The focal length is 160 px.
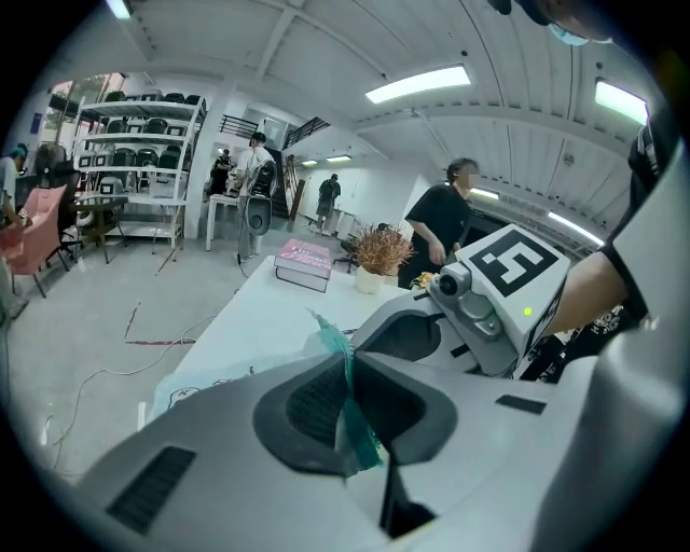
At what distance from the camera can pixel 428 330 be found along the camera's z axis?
0.140m

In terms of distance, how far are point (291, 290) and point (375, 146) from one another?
3.906 m

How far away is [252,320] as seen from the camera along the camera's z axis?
288mm

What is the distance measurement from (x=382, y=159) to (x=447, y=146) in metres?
1.696

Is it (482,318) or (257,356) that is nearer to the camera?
(482,318)

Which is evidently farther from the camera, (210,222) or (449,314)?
(210,222)

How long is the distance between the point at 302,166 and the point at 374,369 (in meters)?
7.038

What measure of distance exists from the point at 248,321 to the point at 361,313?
293 mm

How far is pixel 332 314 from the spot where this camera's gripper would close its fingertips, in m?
0.302

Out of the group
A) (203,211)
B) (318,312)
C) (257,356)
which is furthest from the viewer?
(203,211)

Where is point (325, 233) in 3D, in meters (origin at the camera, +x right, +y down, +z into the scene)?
(-0.555, -1.122, 4.229)

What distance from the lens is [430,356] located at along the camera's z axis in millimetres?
108

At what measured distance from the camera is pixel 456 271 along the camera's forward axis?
12.1cm

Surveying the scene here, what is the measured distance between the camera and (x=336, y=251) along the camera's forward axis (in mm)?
3565

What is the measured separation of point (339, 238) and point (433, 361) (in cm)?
428.2

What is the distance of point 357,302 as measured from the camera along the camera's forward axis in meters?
0.505

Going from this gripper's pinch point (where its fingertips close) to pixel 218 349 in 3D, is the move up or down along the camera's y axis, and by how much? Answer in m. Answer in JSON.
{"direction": "down", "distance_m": 0.063}

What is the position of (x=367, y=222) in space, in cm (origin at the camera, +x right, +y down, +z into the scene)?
(51.5, -128.6, 382.2)

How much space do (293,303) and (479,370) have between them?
0.376 meters

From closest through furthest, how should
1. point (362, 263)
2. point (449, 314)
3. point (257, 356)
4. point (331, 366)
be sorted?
point (331, 366), point (449, 314), point (257, 356), point (362, 263)

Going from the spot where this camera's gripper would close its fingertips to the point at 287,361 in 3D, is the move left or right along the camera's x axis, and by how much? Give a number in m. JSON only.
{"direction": "left", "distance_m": 0.104}

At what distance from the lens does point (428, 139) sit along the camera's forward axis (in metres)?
2.205

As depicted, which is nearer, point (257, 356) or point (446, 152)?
point (257, 356)

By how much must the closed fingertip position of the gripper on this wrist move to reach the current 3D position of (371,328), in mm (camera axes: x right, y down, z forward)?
(16, -3, 39)

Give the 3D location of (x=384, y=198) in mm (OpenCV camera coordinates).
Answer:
(881, -1758, 3472)

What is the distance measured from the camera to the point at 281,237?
3252mm

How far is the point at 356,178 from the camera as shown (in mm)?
4036
